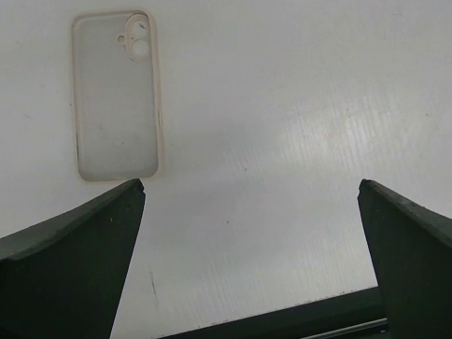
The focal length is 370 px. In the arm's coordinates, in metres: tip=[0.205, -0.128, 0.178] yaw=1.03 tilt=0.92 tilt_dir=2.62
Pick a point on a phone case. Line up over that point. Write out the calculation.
Phone case: at (114, 44)
Spot straight below the gripper: (257, 172)
Gap right in the picture ≈ -0.124 m
Gap up in the picture ≈ 0.112 m
Picture right, in the arm's axes = (cos(yaw), sin(yaw)) = (cos(1.03), sin(1.03)) = (0.515, 0.857)
Picture up, in the arm's axes = (-sin(yaw), cos(yaw)) = (-0.857, 0.515)
Move = gap right × picture right + gap up × picture up = -0.124 × (0.515, 0.857) + 0.112 × (-0.857, 0.515) = (-0.160, -0.049) m
Goal = tip + move = (0.205, -0.128) + (-0.160, -0.049) = (0.045, -0.177) m
Length of the move = √((-0.160)² + (-0.049)²) = 0.167 m
Lined up before moving (within 0.02 m)? 0.167 ≥ 0.02, so no
